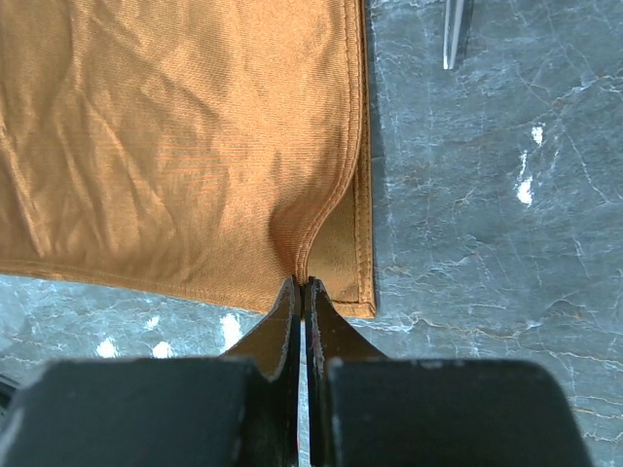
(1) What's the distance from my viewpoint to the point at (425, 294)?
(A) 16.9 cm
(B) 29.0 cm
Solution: A
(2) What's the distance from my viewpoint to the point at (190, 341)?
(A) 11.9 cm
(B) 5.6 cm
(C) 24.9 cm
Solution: C
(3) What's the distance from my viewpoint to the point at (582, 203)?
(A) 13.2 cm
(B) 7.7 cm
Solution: A
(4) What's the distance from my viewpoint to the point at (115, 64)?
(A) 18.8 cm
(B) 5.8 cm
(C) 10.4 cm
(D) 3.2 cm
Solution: A
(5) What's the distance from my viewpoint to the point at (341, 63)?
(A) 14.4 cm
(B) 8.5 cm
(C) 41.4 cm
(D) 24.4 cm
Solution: A
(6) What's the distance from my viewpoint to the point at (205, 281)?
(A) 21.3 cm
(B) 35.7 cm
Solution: A
